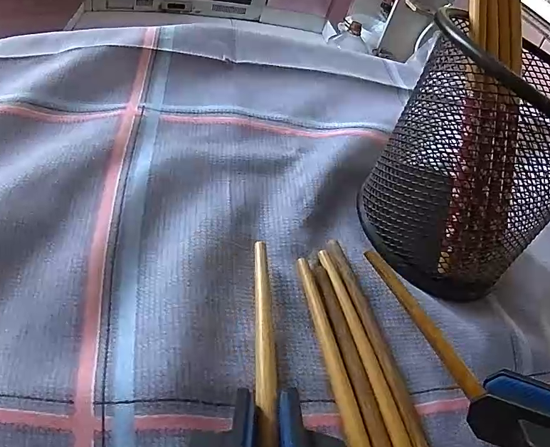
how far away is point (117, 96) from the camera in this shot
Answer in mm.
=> 216 millimeters
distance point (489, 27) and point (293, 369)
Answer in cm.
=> 16.2 centimeters
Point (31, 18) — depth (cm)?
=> 119.4 centimeters
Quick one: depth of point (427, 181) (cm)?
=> 16.0 centimeters
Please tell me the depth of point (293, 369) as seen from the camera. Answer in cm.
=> 13.8 centimeters
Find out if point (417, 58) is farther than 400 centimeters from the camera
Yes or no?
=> no
